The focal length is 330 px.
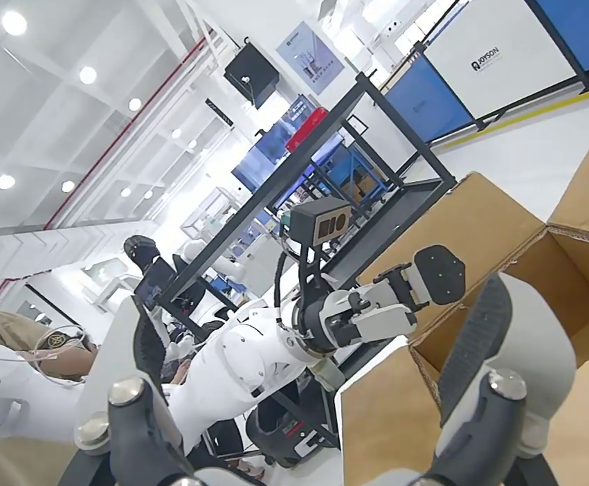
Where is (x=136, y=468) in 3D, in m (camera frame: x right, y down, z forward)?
(-0.033, 0.047, 0.069)

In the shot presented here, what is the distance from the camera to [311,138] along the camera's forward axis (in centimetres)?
84.4

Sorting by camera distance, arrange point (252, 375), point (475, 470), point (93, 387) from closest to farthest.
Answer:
point (475, 470), point (93, 387), point (252, 375)

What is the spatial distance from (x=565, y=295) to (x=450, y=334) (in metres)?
0.152

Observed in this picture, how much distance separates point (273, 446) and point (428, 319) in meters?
1.202

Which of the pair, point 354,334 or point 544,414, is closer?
point 544,414

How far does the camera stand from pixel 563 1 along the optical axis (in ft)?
6.230

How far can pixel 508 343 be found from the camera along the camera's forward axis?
0.246 ft

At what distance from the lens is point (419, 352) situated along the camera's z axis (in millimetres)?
426

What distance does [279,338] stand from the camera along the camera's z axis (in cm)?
37.1

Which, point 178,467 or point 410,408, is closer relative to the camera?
point 178,467

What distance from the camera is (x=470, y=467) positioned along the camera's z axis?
62 mm

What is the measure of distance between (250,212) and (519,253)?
614 millimetres

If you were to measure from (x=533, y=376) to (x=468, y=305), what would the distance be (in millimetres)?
376

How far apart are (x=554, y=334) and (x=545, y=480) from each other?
3.5 cm

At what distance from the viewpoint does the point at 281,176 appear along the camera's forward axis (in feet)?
2.809

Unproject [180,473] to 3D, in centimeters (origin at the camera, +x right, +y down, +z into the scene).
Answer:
(-2.4, 4.7, 6.7)

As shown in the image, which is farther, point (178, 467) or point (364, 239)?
point (364, 239)

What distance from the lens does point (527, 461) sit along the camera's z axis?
7.3cm

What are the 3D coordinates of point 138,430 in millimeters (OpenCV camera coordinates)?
(-35, 43, 76)

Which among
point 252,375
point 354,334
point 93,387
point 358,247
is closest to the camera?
point 93,387

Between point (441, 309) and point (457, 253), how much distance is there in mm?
77

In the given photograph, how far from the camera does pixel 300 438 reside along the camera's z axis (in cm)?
134.4
